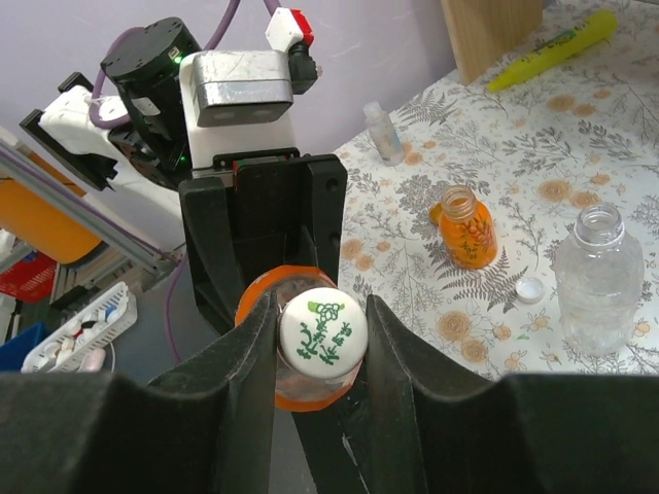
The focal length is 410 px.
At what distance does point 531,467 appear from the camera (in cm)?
3.0

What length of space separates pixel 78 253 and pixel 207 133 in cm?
93.1

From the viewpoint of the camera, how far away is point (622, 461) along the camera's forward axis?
30mm

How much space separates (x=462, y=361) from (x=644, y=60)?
1.793ft

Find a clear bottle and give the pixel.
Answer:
(597,272)

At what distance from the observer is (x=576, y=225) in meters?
0.294

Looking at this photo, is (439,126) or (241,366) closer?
(241,366)

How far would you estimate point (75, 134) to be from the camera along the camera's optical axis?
42.2 centimetres

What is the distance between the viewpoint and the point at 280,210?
23.8 centimetres

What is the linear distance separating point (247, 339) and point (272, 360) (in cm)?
1.5

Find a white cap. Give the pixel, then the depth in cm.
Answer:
(529, 290), 47.7 cm

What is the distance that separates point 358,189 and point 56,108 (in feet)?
1.506

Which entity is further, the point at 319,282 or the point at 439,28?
the point at 439,28

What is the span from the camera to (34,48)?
1.912ft

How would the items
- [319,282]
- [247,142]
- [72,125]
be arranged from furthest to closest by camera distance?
[72,125] > [247,142] > [319,282]

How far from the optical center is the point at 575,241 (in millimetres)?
304

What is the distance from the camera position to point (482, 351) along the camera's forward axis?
47.1 centimetres

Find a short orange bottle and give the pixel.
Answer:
(465, 225)

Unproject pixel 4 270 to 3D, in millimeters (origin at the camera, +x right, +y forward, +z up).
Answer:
(-938, 1154, -54)

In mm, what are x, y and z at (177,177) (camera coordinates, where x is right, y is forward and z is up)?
(-119, 315, 58)
